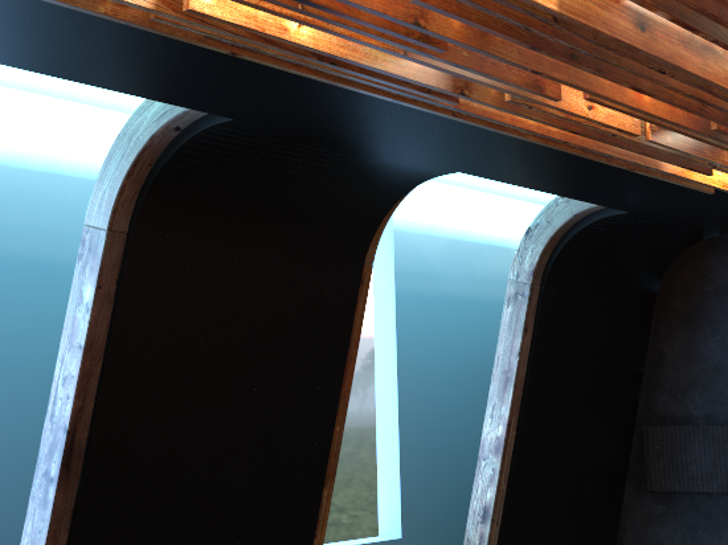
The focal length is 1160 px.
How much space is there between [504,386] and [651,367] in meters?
1.67

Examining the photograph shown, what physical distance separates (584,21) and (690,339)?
18.8 ft

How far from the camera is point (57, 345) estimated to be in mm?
6133

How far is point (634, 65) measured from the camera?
3699 mm

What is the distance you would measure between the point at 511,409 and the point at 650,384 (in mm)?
1652

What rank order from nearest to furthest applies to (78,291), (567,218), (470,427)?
(78,291), (567,218), (470,427)

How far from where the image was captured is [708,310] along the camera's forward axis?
8417 millimetres

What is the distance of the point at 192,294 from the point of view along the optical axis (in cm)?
535

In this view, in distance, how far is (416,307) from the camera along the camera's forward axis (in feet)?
27.7

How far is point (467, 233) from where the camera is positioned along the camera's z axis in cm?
904

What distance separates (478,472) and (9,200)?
3.45 metres

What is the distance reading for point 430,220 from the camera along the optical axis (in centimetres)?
870

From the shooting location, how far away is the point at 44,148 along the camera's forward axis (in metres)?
6.15

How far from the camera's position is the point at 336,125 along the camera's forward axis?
479 cm

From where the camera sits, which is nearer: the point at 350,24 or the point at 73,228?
the point at 350,24

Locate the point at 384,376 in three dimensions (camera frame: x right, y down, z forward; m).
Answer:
(0.14, 0.71, 8.30)

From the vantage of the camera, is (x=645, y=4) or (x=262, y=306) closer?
(x=645, y=4)

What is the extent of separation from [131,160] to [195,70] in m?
1.04

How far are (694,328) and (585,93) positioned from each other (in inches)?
191

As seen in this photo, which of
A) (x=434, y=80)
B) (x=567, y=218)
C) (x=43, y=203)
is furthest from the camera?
(x=567, y=218)

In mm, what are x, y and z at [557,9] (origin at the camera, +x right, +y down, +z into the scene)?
(524, -706, 3070)

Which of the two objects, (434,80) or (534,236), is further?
(534,236)

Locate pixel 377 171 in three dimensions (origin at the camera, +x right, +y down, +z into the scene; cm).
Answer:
(7, -50, 567)
